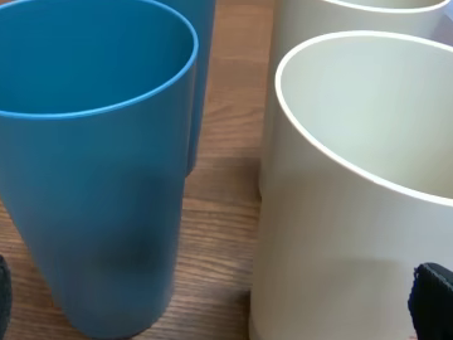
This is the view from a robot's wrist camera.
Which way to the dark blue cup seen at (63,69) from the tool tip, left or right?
Left
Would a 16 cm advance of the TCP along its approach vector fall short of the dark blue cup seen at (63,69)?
No
